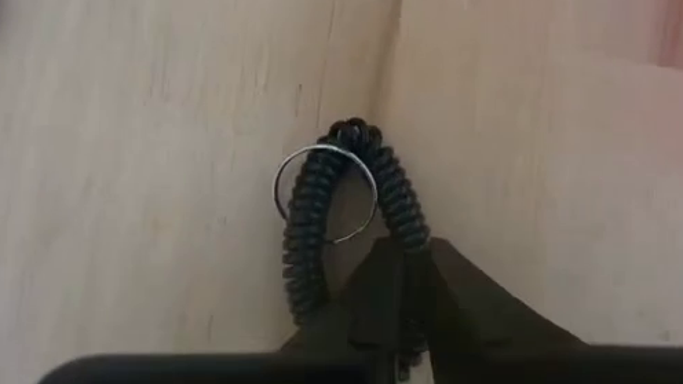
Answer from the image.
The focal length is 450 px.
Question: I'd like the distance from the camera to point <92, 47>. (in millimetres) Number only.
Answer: 102

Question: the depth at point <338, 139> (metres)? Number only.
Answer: 0.099

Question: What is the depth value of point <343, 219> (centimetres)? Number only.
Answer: 10.3

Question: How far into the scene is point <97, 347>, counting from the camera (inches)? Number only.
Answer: 4.0

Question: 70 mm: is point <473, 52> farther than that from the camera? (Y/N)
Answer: Y

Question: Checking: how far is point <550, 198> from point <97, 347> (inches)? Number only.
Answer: 4.3

